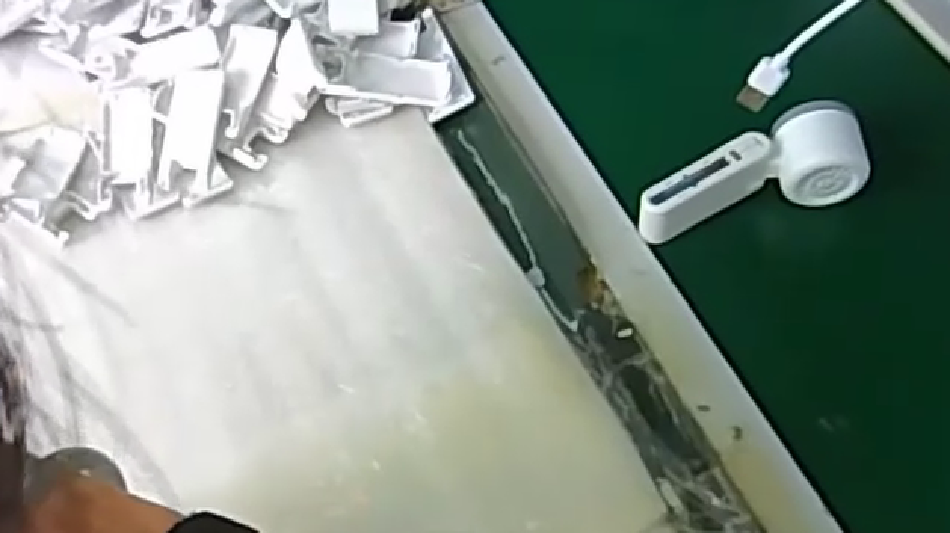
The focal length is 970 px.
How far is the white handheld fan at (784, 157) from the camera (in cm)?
68.6
